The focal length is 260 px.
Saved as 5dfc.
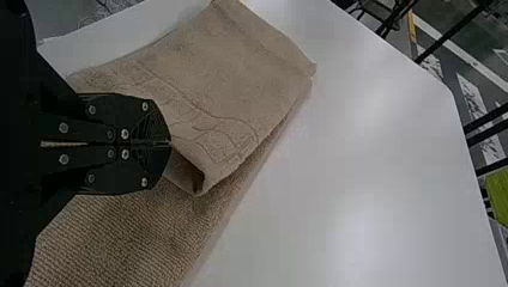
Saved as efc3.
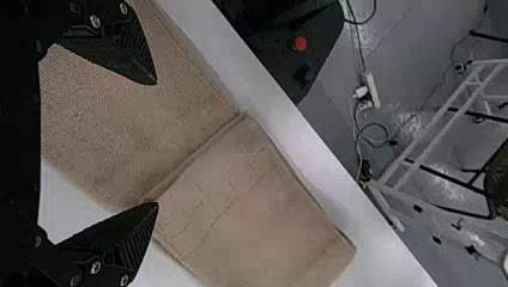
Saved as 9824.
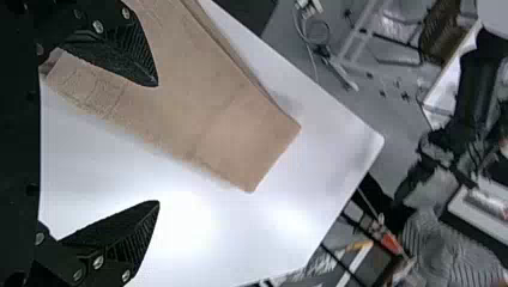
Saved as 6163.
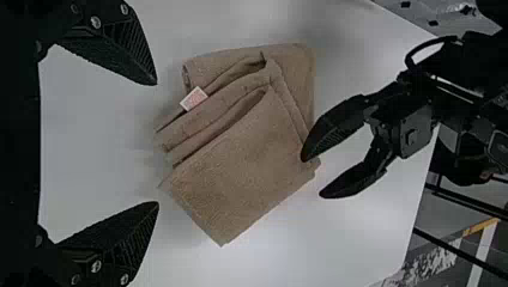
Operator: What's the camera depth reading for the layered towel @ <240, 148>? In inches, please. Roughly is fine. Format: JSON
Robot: {"estimate_in": 12}
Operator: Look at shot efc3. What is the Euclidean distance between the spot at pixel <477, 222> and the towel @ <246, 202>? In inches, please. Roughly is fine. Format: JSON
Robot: {"estimate_in": 99}
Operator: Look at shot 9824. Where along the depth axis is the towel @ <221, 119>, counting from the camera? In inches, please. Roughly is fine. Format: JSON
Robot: {"estimate_in": 17}
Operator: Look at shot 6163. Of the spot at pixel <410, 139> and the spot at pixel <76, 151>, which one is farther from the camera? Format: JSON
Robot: {"estimate": "spot at pixel <410, 139>"}
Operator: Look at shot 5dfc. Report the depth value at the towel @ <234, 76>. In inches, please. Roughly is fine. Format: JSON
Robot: {"estimate_in": 12}
